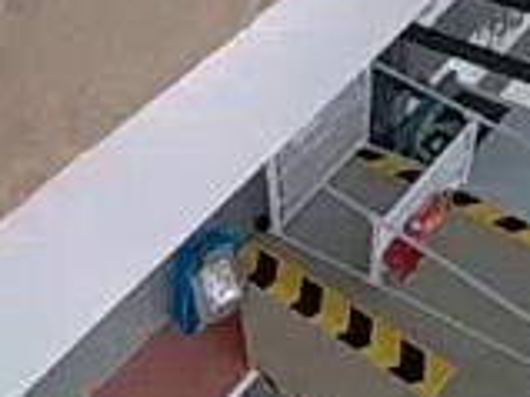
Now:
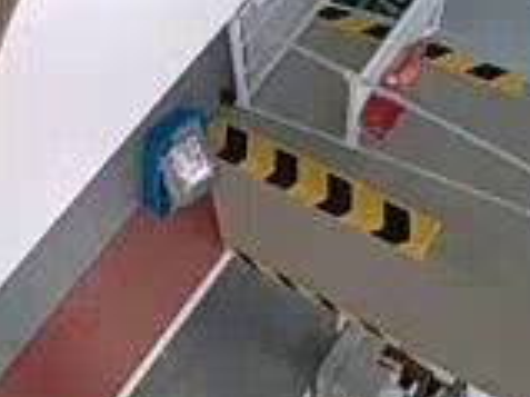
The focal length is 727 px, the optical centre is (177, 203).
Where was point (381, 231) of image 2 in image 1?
[397, 369]
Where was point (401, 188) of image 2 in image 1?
[419, 329]
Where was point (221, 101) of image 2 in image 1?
[255, 228]
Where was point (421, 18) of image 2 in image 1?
[449, 169]
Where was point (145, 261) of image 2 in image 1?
[169, 373]
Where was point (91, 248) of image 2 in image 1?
[118, 356]
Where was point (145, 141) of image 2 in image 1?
[179, 260]
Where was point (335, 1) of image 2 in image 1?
[372, 144]
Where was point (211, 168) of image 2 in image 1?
[239, 290]
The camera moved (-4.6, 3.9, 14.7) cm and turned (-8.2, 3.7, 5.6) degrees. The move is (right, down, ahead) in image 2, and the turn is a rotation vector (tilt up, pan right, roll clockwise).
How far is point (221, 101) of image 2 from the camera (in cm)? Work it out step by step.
Same point in image 1: (255, 228)
Lens distortion: small
With the camera's turn undone = (255, 228) rotated by (8.2, -3.7, -5.6) degrees = (205, 118)
Disparity in y = 118 - 101 = 17 px
Pixels from centre = 118 - 203 = -85 px
Depth = (focal length * move down - pixels from centre * move ahead) / disparity = (727 * 3.9 - (-85) * 14.7) / 17 = (2835.3 - (-1249.5)) / 17 = 4084.8 / 17 = 240.3 cm
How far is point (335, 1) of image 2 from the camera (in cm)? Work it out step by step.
Same point in image 1: (372, 144)
Lens distortion: small
With the camera's turn undone = (372, 144) rotated by (8.2, -3.7, -5.6) degrees = (315, 22)
Disparity in y = 22 - 1 = 21 px
Pixels from centre = 22 - 203 = -181 px
Depth = (focal length * move down - pixels from centre * move ahead) / disparity = (727 * 3.9 - (-181) * 14.7) / 21 = (2835.3 - (-2660.7)) / 21 = 5496 / 21 = 261.7 cm
